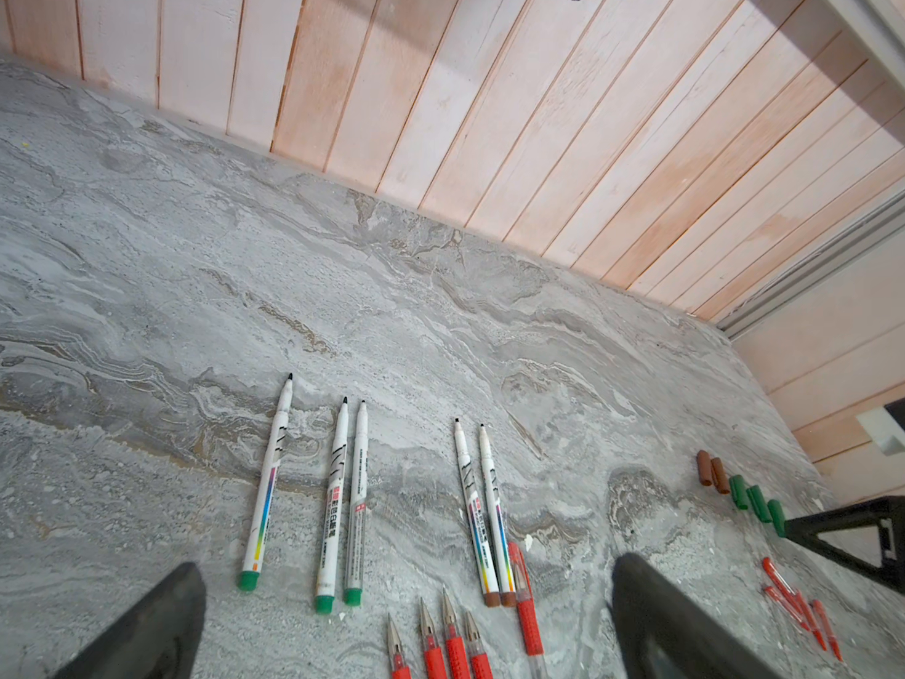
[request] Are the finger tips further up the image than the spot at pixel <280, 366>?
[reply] No.
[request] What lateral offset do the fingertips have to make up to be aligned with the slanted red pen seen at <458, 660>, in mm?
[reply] 29 mm right.
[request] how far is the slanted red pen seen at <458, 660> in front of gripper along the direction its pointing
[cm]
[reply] Approximately 8 cm.
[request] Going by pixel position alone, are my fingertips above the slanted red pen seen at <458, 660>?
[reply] Yes.
